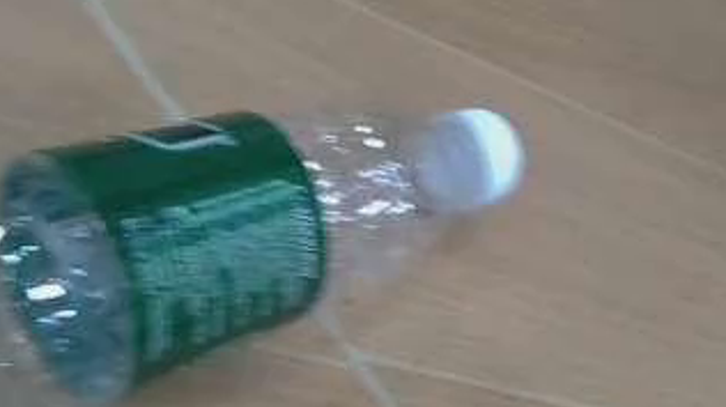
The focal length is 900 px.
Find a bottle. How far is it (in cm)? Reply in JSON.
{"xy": [109, 224], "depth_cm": 18.4}
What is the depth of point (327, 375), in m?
0.273
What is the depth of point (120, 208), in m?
0.187
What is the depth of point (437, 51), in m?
0.362
